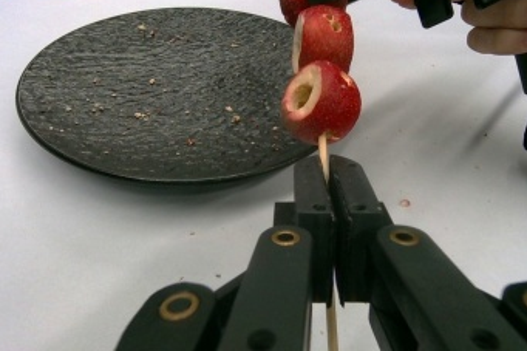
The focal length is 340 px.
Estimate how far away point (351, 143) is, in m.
0.229
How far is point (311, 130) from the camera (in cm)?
10.9
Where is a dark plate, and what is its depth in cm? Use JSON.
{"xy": [150, 93], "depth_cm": 22.5}
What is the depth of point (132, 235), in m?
0.162
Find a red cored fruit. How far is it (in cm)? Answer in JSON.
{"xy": [320, 102], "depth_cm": 10.1}
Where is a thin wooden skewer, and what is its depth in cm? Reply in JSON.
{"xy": [325, 161], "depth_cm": 10.6}
